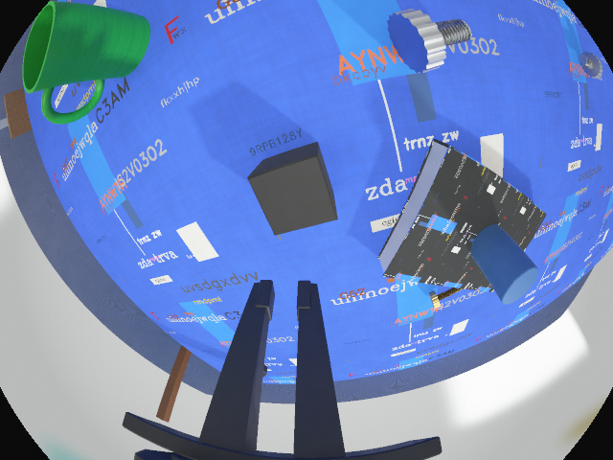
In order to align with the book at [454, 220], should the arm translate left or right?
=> Right.
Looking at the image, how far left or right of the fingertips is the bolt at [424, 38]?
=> Right by 7.7 centimeters.
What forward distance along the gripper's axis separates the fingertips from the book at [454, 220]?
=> 7.9 centimeters.
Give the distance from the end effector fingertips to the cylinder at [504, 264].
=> 18.3 centimeters.
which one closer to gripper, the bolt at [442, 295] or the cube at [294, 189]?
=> The cube.
